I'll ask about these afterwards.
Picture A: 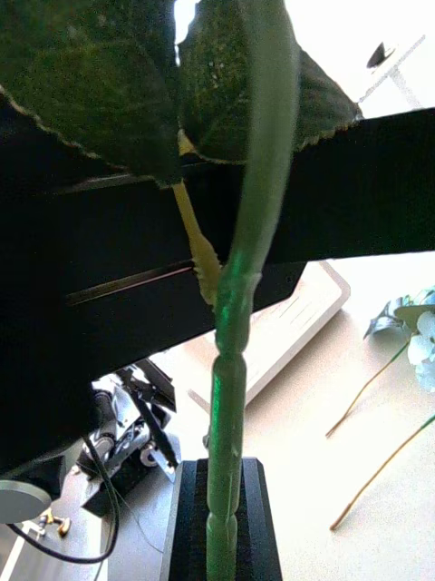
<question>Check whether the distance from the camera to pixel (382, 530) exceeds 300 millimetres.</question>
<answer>yes</answer>
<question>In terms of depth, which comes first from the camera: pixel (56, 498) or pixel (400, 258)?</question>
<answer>pixel (56, 498)</answer>
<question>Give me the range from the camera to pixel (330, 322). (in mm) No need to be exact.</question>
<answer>697 millimetres</answer>
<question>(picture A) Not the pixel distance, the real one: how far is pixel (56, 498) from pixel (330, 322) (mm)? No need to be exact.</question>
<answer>540 millimetres</answer>
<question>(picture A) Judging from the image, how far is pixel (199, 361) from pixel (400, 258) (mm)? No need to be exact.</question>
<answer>508 millimetres</answer>
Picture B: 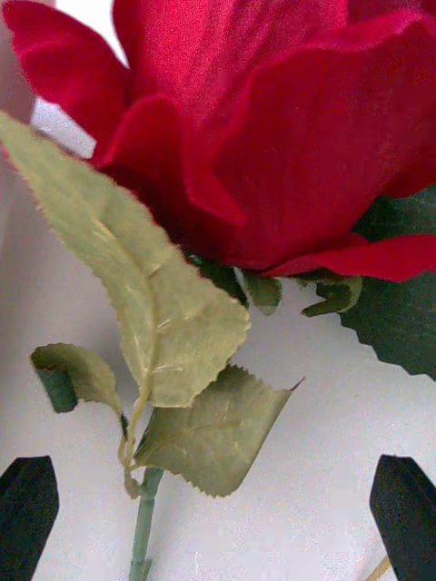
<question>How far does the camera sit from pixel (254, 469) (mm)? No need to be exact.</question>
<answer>135 millimetres</answer>
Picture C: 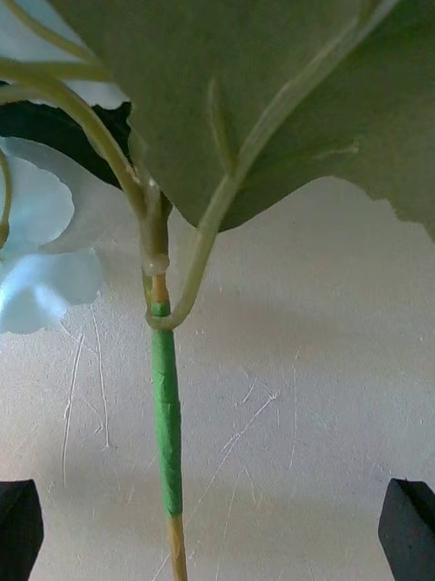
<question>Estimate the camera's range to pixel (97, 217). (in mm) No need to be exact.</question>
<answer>98 millimetres</answer>
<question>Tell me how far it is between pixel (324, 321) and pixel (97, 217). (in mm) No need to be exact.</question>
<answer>64 millimetres</answer>
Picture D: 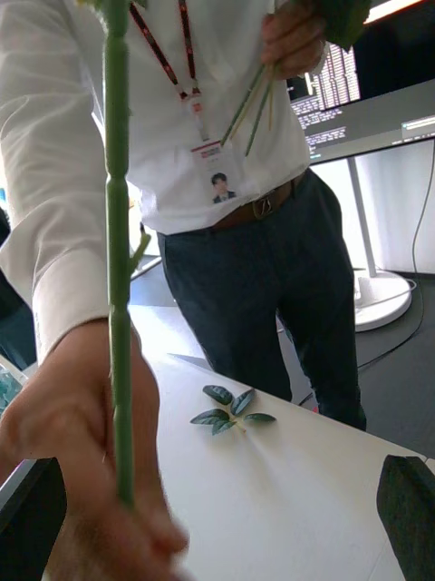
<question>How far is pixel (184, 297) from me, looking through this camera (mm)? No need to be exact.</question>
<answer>714 millimetres</answer>
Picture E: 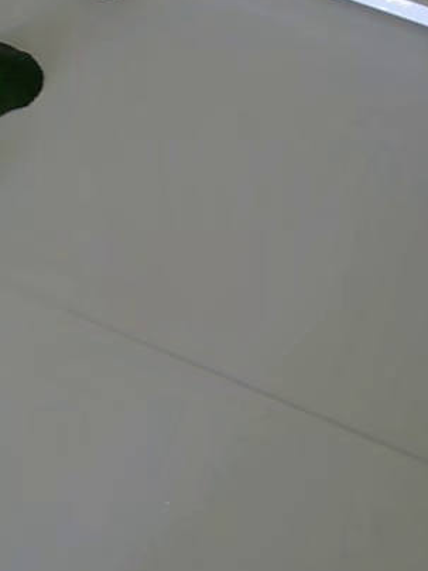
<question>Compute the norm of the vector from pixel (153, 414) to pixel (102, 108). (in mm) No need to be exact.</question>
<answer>280 millimetres</answer>
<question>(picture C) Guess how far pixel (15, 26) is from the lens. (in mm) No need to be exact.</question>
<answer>89 millimetres</answer>
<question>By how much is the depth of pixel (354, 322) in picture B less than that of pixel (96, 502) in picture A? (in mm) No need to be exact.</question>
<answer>2317 millimetres</answer>
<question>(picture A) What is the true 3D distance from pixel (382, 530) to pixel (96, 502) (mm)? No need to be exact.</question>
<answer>2570 millimetres</answer>
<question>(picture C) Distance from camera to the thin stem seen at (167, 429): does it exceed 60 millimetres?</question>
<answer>yes</answer>
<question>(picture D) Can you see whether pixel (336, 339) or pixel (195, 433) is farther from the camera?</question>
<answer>pixel (336, 339)</answer>
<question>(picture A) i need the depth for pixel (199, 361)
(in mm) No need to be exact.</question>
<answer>894 millimetres</answer>
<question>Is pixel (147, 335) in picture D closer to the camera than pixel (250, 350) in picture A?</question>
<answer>no</answer>
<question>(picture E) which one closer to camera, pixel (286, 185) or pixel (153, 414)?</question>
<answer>pixel (153, 414)</answer>
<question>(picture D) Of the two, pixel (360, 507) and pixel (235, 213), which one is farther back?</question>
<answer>pixel (235, 213)</answer>
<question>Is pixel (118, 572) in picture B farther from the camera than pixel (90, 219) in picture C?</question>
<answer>yes</answer>
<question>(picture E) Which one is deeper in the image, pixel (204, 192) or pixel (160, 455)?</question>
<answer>pixel (204, 192)</answer>
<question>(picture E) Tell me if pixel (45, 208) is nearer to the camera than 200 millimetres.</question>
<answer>no</answer>
